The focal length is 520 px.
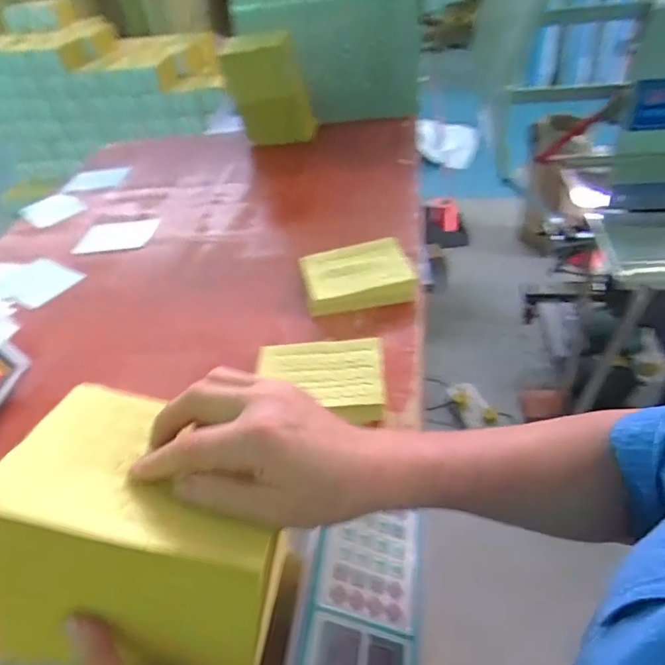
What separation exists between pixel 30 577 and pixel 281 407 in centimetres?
16.7

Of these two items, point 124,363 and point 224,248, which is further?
point 224,248

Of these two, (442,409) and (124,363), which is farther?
(442,409)

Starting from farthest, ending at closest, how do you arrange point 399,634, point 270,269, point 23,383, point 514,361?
1. point 514,361
2. point 270,269
3. point 23,383
4. point 399,634

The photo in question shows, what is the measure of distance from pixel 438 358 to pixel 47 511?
185.7 cm

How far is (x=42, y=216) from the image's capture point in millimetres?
1135

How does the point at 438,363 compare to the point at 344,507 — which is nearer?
the point at 344,507

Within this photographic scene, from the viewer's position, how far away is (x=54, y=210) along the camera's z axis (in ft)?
3.83

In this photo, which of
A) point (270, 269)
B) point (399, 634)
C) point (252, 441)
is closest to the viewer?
point (252, 441)

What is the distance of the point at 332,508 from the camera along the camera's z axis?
0.968 feet

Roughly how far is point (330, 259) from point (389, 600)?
21.64 inches

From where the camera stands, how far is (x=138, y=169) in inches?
57.53

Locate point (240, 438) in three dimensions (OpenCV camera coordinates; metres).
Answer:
(-0.050, 0.058, 0.284)

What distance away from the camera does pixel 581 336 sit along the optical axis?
4.878 feet

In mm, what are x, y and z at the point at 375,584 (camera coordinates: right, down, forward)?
(37, 215, 447)

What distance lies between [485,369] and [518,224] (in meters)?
1.08

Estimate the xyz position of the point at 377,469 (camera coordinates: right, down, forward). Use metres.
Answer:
(0.026, 0.081, 0.308)

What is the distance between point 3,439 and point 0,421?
0.04 metres

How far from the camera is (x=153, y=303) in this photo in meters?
0.82

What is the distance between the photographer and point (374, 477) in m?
0.31

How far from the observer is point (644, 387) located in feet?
4.60

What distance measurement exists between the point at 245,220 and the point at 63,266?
0.36m

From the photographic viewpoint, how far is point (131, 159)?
146.5 centimetres
